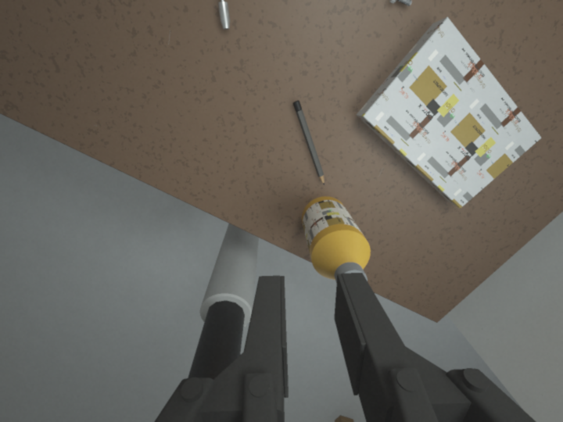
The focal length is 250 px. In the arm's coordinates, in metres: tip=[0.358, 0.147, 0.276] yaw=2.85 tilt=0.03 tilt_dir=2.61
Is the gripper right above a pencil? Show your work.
Pencil: pixel (309, 140)
Where the gripper would land: (282, 155)
Gap right in the image: about 0.035 m
Gap up in the image: about 0.020 m
Image right, in the arm's axes = (cos(yaw), sin(yaw)) = (cos(2.85), sin(2.85)) = (-0.958, 0.287)
Image up, in the arm's axes = (-sin(yaw), cos(yaw)) = (-0.287, -0.958)
Move = gap right * image right + gap up * image up = 0.035 * (-0.958, 0.287) + 0.020 * (-0.287, -0.958) = (-0.039, -0.009) m
New position = tip + move = (0.358, 0.147) + (-0.039, -0.009) = (0.319, 0.138) m
Distance to move = sqrt((-0.039)^2 + (-0.009)^2) = 0.040 m
Lined up (within 0.02 m)? 0.040 >= 0.02, so no
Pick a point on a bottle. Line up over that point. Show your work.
Bottle: pixel (334, 238)
Where the gripper would land: (282, 155)
Gap right in the image: about 0.049 m
Gap up in the image: about -0.069 m
Image right, in the arm's axes = (cos(yaw), sin(yaw)) = (cos(2.85), sin(2.85)) = (-0.958, 0.287)
Image up, in the arm's axes = (-sin(yaw), cos(yaw)) = (-0.287, -0.958)
Move = gap right * image right + gap up * image up = 0.049 * (-0.958, 0.287) + (-0.069) * (-0.287, -0.958) = (-0.027, 0.080) m
New position = tip + move = (0.358, 0.147) + (-0.027, 0.080) = (0.331, 0.227) m
Distance to move = sqrt((-0.027)^2 + 0.080^2) = 0.084 m
Lined up before the move (within 0.02 m)? 0.084 >= 0.02, so no
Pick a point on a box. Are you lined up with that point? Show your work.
Box: pixel (449, 116)
Where the gripper would land: (282, 155)
Gap right in the image: about 0.201 m
Gap up in the image: about 0.045 m
Image right, in the arm's axes = (cos(yaw), sin(yaw)) = (cos(2.85), sin(2.85)) = (-0.958, 0.287)
Image up, in the arm's axes = (-sin(yaw), cos(yaw)) = (-0.287, -0.958)
Move = gap right * image right + gap up * image up = 0.201 * (-0.958, 0.287) + 0.045 * (-0.287, -0.958) = (-0.205, 0.015) m
New position = tip + move = (0.358, 0.147) + (-0.205, 0.015) = (0.153, 0.162) m
Distance to move = sqrt((-0.205)^2 + 0.015^2) = 0.206 m
Lined up (within 0.02 m)? 0.206 >= 0.02, so no
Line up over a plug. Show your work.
Plug: pixel (224, 14)
Where the gripper would land: (282, 155)
Gap right in the image: about -0.058 m
Gap up in the image: about 0.155 m
Image right, in the arm's axes = (cos(yaw), sin(yaw)) = (cos(2.85), sin(2.85)) = (-0.958, 0.287)
Image up, in the arm's axes = (-sin(yaw), cos(yaw)) = (-0.287, -0.958)
Move = gap right * image right + gap up * image up = -0.058 * (-0.958, 0.287) + 0.155 * (-0.287, -0.958) = (0.011, -0.165) m
New position = tip + move = (0.358, 0.147) + (0.011, -0.165) = (0.369, -0.018) m
Distance to move = sqrt(0.011^2 + (-0.165)^2) = 0.165 m
Lined up before the move (within 0.02 m)? 0.165 >= 0.02, so no
